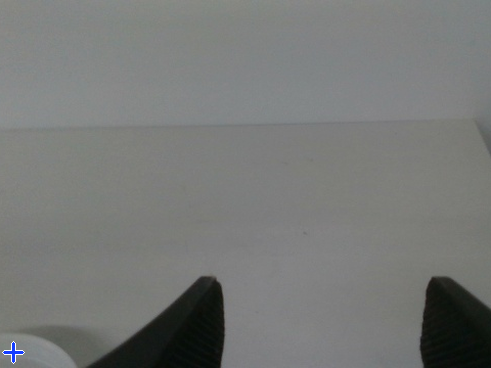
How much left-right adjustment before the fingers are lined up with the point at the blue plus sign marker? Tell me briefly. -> Around 25.0 centimetres left.
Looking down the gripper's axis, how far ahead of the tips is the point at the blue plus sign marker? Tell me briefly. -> 21.7 centimetres ahead.
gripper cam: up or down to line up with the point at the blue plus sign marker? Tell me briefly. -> Down from the camera's view.
